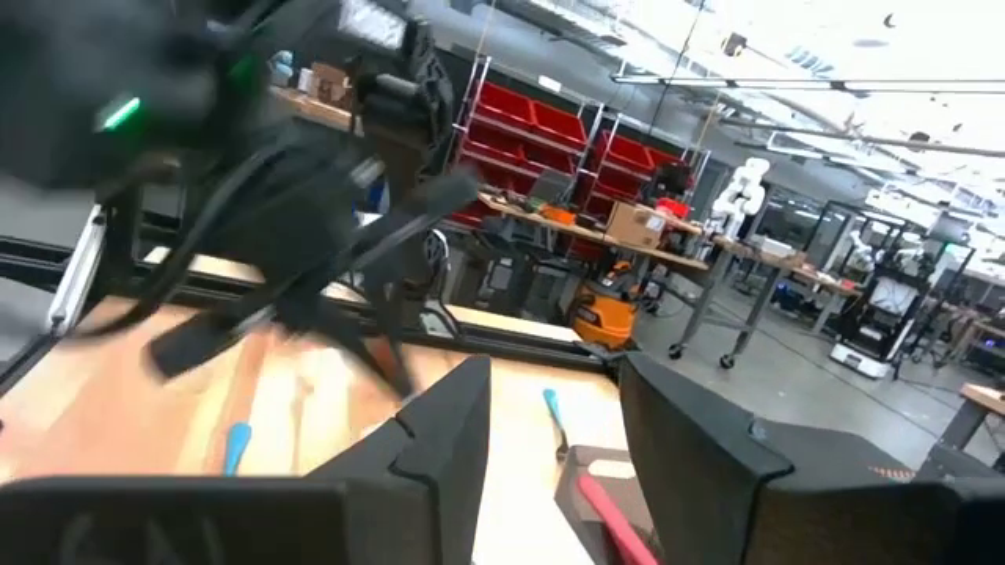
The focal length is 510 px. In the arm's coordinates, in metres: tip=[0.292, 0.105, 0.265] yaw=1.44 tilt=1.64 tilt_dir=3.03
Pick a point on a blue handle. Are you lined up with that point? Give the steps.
Blue handle: pixel (239, 437)
Spot straight below the gripper: below the picture
Error right in the picture ≈ -0.179 m
Error up in the picture ≈ 0.291 m
Picture right, in the arm's axes = (cos(yaw), sin(yaw)) = (cos(1.44), sin(1.44)) = (0.130, 0.991)
Picture up, in the arm's axes = (-sin(yaw), cos(yaw)) = (-0.991, 0.130)
Move = error right × picture right + error up × picture up = -0.179 × (0.130, 0.991) + 0.291 × (-0.991, 0.130) = (-0.312, -0.140) m
Goal = tip + move = (0.292, 0.105) + (-0.312, -0.140) = (-0.020, -0.035) m
Length of the move = √((-0.312)² + (-0.140)²) = 0.342 m
Lined up (within 0.02 m)? 0.342 ≥ 0.02, so no
